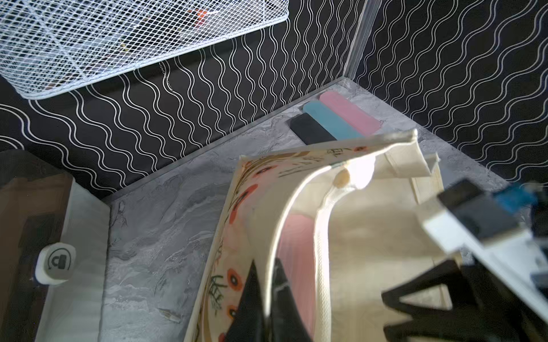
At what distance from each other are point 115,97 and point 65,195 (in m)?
0.187

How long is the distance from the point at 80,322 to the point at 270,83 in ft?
2.056

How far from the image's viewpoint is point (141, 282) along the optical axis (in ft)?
1.242

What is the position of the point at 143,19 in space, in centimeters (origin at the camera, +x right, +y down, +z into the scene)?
(-15.5, -16.3, 23.4)

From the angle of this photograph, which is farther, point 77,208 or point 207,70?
point 207,70

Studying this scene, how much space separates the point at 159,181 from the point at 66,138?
0.192 m

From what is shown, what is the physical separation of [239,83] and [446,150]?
0.610 metres

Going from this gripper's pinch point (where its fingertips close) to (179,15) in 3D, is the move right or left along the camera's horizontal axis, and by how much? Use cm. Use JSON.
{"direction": "left", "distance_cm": 12.0}

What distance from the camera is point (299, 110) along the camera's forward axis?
25.88 inches

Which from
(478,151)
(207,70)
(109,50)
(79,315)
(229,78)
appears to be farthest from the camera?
(478,151)

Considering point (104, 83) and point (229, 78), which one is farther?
point (229, 78)

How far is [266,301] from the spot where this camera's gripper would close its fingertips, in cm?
2.8

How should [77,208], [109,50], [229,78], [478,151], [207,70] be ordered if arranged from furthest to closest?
[478,151]
[229,78]
[207,70]
[77,208]
[109,50]

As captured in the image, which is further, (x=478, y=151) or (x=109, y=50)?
(x=478, y=151)

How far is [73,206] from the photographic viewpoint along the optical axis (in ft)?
1.113

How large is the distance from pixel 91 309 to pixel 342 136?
0.653 meters

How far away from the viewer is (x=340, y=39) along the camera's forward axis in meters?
0.658

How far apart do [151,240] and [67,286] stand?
0.457ft

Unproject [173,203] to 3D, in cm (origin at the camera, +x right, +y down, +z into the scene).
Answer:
(-23.6, 9.6, 47.0)

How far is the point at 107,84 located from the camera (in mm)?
363

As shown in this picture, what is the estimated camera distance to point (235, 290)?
9.8cm

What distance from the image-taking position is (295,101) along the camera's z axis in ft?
2.285

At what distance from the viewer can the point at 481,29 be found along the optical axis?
1.481 feet

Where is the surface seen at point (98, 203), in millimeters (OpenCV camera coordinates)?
(-370, 86, 413)

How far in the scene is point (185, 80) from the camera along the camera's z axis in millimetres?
441

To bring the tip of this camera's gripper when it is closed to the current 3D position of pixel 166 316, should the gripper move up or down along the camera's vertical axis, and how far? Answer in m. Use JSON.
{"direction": "down", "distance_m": 0.216}

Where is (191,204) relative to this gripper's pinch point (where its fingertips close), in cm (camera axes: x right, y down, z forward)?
(-19.1, 4.8, 37.4)
